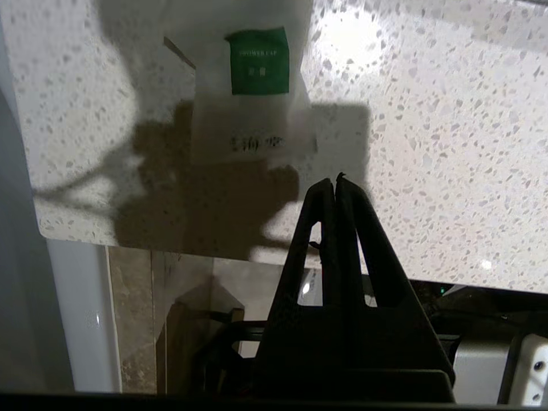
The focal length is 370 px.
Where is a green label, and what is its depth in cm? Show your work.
Location: (259, 46)
Edges: (230, 64), (289, 60)
Span in the image = √((289 − 230)² + (64 − 60)²) = 59 px
Real span ≈ 2.6 cm
Depth = focal length × real span ÷ span in the image = 370 × 2.6 ÷ 59 = 16.3 cm
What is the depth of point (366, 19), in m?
0.18
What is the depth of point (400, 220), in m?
0.23
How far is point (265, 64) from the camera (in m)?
0.16
